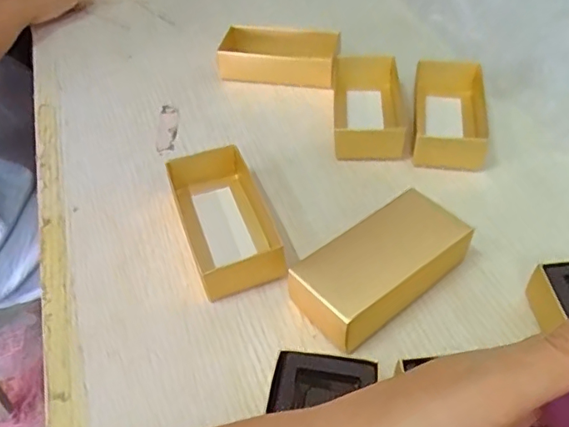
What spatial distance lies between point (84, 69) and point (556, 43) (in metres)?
0.452

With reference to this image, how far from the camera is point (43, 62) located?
0.589m

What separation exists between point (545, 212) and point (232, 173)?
24.1 cm

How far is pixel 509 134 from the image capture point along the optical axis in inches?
17.76

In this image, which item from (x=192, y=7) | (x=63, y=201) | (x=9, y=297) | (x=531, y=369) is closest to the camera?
(x=531, y=369)

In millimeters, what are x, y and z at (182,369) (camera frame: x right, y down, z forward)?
(-61, 93, 322)

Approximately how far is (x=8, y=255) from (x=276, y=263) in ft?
1.588

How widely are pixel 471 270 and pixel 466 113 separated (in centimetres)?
19.7

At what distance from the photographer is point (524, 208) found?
0.406 meters

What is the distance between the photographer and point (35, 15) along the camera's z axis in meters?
0.613

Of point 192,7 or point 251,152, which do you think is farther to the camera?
point 192,7

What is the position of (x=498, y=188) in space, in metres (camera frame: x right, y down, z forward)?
(0.166, -0.020, 0.418)

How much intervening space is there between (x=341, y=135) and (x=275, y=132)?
0.070 metres

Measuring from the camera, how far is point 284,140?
469mm

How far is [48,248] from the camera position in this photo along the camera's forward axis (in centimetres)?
38.7

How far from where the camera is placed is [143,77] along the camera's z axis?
0.542 m

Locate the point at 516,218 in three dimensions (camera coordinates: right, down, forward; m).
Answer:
(0.172, 0.004, 0.400)

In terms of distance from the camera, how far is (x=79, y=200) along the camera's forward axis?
0.428 metres

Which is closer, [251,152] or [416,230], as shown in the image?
[416,230]

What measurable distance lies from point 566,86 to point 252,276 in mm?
295

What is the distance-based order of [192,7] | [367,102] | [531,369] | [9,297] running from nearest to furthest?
[531,369] < [367,102] < [192,7] < [9,297]

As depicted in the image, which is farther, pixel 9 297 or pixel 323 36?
pixel 9 297

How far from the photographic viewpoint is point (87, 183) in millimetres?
441
